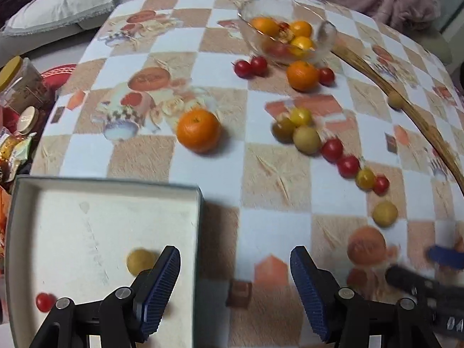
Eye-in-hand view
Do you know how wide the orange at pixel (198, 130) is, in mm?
~39 mm
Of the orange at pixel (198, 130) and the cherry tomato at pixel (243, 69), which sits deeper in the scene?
the cherry tomato
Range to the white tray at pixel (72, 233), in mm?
~168 mm
